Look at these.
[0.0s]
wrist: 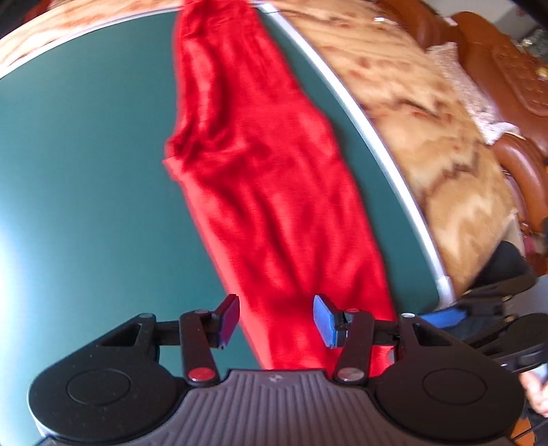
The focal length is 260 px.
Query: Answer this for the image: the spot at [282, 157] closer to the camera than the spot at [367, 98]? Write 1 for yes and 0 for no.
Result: 1
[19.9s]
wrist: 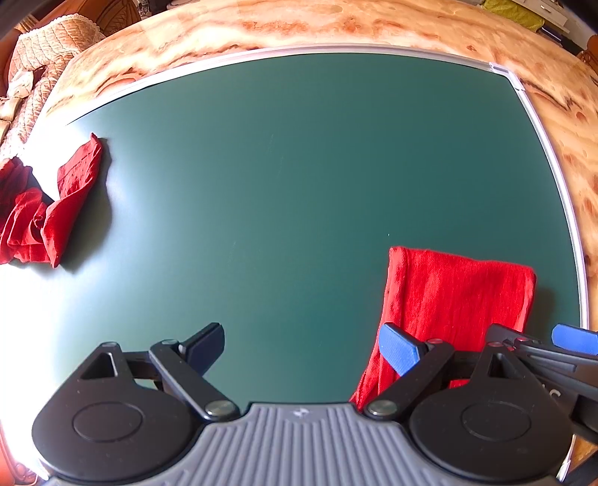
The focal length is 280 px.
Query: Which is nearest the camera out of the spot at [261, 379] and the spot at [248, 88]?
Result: Pretty sure it's the spot at [261, 379].
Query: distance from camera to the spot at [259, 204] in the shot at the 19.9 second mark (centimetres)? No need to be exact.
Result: Close to 23 centimetres.
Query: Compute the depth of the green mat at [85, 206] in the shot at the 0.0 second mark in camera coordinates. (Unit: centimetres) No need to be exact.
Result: Somewhere near 17 centimetres.
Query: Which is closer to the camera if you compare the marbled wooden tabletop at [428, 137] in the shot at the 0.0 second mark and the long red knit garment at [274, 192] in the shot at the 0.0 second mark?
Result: The long red knit garment is nearer.
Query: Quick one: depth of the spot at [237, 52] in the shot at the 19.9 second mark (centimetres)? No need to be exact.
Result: Depth: 27 centimetres.
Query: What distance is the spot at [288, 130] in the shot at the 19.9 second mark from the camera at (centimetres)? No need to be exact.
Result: The depth is 24 centimetres.
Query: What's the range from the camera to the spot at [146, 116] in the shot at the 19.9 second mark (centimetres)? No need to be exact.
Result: The spot at [146, 116] in the shot at the 19.9 second mark sits about 26 centimetres away.
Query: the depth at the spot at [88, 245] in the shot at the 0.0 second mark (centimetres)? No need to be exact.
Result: 16 centimetres, roughly.
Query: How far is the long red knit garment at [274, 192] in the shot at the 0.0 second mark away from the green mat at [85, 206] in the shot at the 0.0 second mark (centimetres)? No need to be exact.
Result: Just about 17 centimetres.
